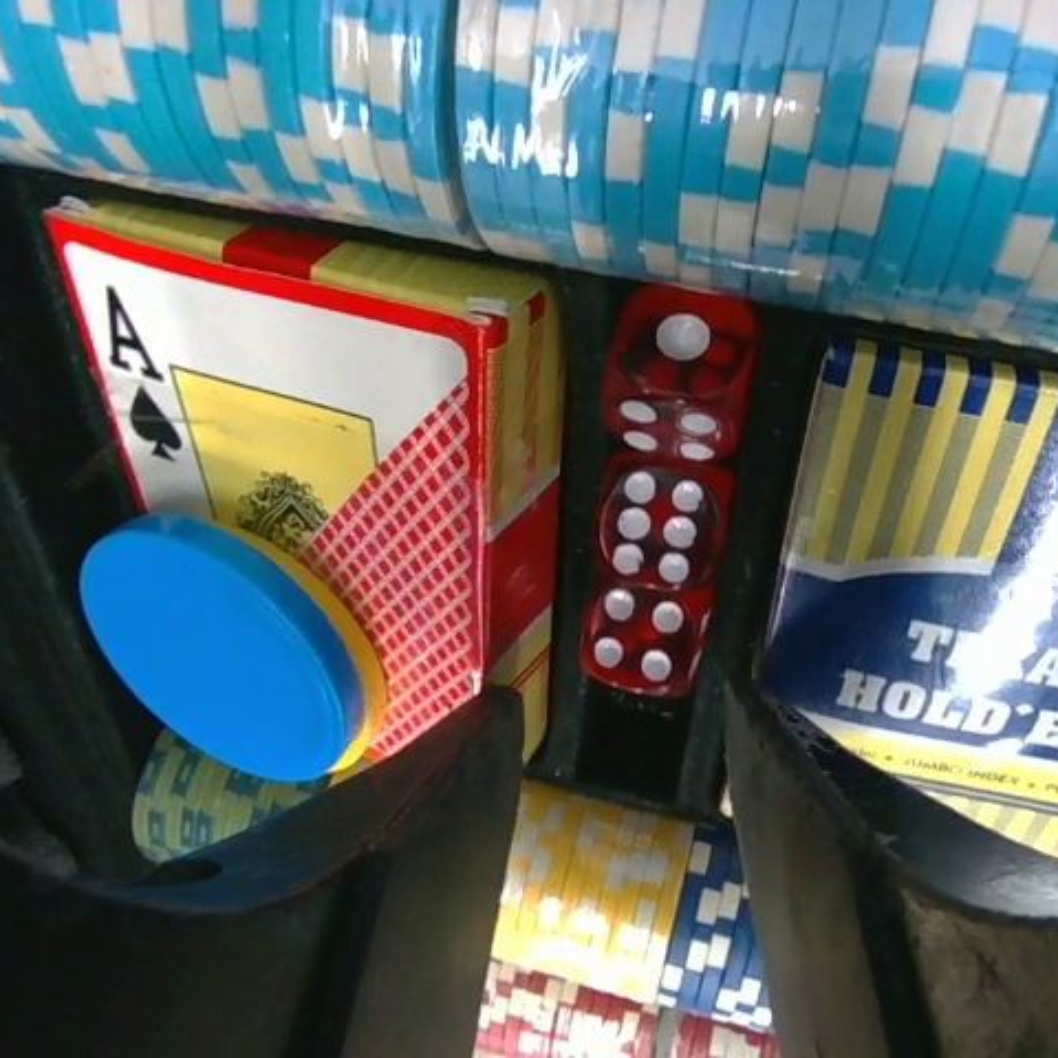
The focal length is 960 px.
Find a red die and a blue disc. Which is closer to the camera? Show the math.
Red die: pixel (684, 340), depth ≈ 11.4 cm
Blue disc: pixel (217, 638), depth ≈ 14.2 cm
Depths: 11.4 < 14.2
Closer to the camera: red die
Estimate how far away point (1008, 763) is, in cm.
14.1
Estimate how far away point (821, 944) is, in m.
0.094
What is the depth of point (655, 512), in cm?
13.0
